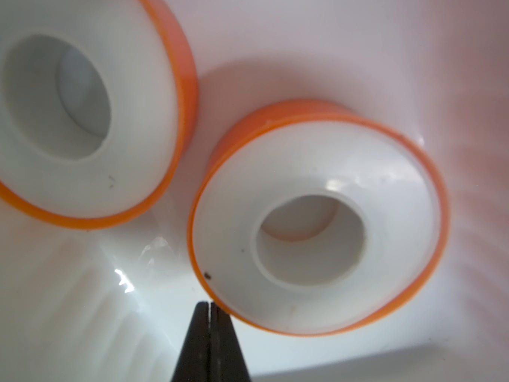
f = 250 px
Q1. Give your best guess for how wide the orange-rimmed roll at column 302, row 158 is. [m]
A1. 0.067

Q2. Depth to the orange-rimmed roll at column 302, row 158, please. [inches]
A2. 2.5

